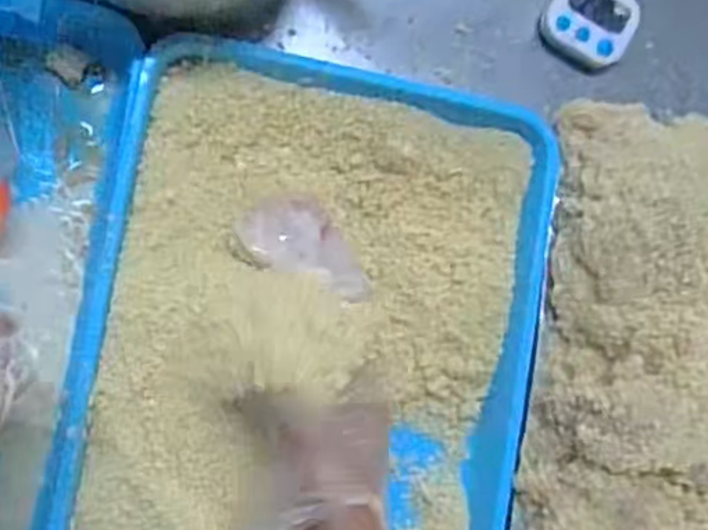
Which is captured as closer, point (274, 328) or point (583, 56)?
point (274, 328)

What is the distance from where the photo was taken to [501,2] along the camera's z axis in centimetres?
69.6

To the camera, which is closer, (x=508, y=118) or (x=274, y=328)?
(x=274, y=328)

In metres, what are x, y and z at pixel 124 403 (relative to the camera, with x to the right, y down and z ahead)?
(-0.151, 0.091, 0.538)

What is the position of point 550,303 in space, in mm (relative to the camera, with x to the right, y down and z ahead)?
(136, 27, 617)

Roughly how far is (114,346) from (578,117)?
14.66 inches

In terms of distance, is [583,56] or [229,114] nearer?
[229,114]

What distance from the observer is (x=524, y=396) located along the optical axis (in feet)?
1.999

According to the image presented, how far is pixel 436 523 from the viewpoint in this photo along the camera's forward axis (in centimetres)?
61.4

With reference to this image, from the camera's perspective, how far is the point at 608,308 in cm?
57.6

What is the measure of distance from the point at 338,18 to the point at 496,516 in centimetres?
38.4

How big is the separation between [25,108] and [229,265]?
0.587 feet

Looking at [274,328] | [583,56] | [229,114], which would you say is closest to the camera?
[274,328]

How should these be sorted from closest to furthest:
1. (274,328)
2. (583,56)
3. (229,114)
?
1. (274,328)
2. (229,114)
3. (583,56)

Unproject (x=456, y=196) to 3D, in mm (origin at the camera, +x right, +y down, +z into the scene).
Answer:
(72, -50, 633)

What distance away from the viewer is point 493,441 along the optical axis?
0.615m

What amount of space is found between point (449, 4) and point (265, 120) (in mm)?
191

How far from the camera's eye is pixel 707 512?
0.572 meters

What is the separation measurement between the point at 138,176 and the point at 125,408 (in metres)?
0.156

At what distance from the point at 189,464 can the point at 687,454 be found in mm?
316

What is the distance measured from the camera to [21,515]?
0.565m

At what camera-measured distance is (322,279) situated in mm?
550

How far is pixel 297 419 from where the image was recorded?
498 millimetres
